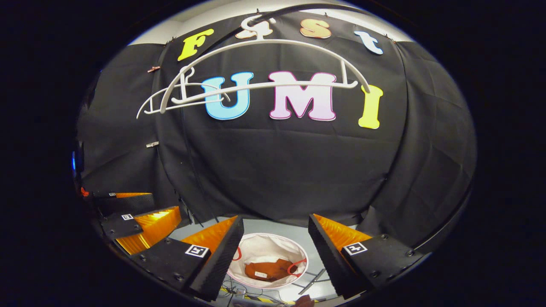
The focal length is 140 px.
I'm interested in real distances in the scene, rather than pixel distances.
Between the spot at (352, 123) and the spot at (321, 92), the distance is 23.8 cm.
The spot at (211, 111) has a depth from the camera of 62.7 cm.
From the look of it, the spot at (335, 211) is 87.8 cm from the camera.
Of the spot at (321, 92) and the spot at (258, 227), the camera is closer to the spot at (321, 92).
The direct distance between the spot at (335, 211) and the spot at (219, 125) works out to 101.1 cm.
